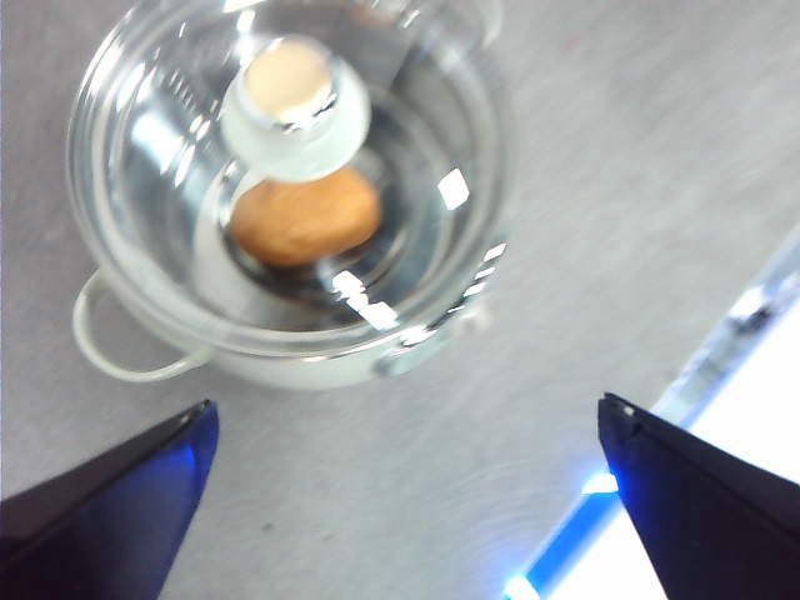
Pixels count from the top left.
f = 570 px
the orange-brown potato L-R distance from jaws	left 6.5 cm
